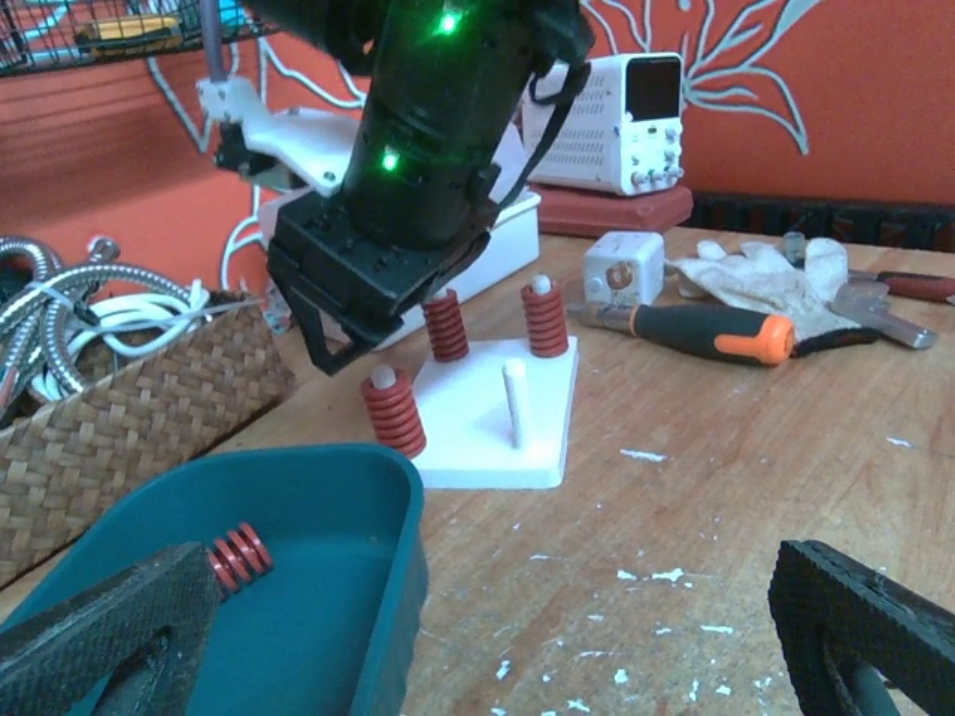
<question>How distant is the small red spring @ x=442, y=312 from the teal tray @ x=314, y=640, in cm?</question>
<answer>24.5</answer>
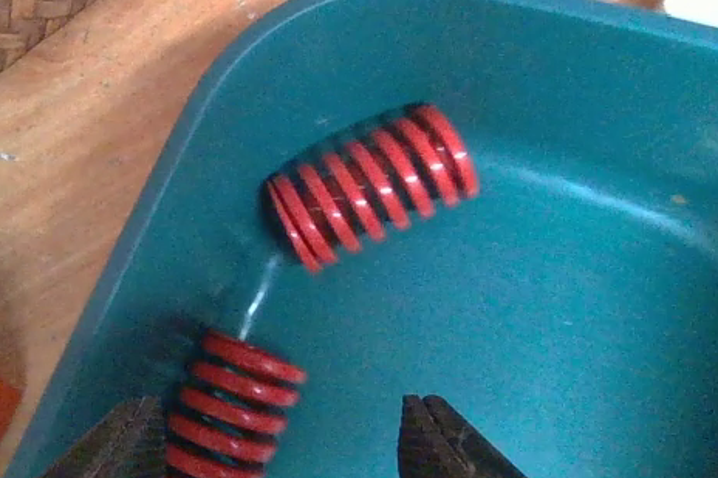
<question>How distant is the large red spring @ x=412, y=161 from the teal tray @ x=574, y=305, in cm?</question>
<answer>6.1</answer>
